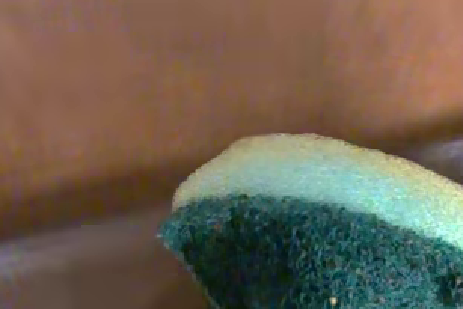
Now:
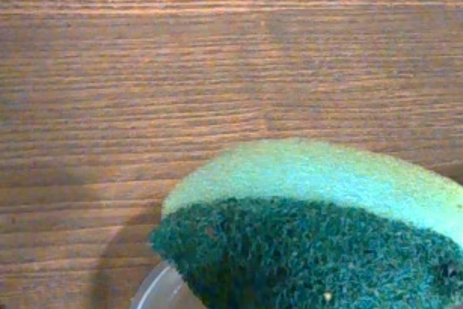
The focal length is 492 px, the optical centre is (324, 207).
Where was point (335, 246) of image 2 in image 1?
moved
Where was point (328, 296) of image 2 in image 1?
moved
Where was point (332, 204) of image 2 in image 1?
moved
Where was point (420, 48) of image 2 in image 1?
[194, 22]
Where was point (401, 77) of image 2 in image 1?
[177, 56]
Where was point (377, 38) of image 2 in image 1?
[142, 15]
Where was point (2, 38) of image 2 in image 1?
out of view
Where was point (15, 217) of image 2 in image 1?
out of view
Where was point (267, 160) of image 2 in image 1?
moved
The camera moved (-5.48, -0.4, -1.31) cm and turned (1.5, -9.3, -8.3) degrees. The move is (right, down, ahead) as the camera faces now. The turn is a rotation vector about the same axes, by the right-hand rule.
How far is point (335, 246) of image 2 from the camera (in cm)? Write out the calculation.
Same point in image 1: it moved, so can't triangulate
Estimated depth: about 7.3 cm
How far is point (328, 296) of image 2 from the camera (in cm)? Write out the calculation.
Same point in image 1: it moved, so can't triangulate
Estimated depth: about 7.5 cm
